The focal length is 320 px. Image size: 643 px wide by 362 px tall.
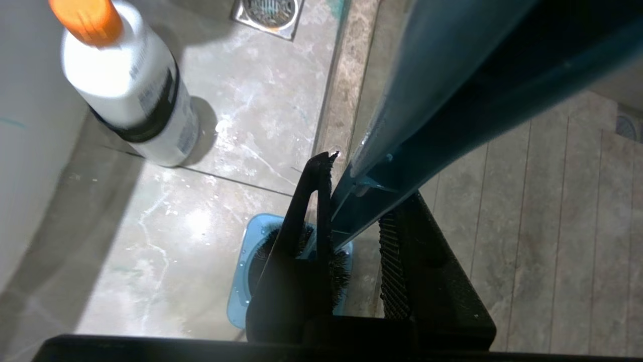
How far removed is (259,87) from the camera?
0.476m

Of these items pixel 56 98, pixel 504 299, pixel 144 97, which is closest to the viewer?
pixel 144 97

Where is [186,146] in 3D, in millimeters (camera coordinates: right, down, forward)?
(-173, -44, 406)

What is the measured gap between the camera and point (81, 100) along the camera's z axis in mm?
416

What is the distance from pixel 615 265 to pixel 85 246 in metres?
0.836

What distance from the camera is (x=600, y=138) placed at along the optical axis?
0.612 metres

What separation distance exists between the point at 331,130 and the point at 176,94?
0.596 feet

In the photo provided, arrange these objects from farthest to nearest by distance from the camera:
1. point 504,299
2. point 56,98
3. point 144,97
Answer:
point 504,299 → point 56,98 → point 144,97

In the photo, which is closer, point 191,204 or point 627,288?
point 191,204

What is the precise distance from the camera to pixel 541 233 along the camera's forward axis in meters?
0.535

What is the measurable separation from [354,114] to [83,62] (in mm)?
290

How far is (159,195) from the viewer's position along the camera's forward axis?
0.428 metres

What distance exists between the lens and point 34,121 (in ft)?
1.158

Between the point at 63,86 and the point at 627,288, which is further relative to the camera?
the point at 627,288

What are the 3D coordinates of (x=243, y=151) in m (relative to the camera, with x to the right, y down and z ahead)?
(-0.111, -0.042, 0.451)

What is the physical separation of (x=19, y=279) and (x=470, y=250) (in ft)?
1.966

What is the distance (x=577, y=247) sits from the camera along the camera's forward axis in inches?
21.69

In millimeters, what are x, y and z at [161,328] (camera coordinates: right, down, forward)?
(-203, 184, 399)

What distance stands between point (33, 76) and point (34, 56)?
2.0cm

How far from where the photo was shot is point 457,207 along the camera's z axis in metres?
0.494

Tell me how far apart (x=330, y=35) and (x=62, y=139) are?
0.403m

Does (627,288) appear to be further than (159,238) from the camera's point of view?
Yes

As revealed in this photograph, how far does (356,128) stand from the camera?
0.414m
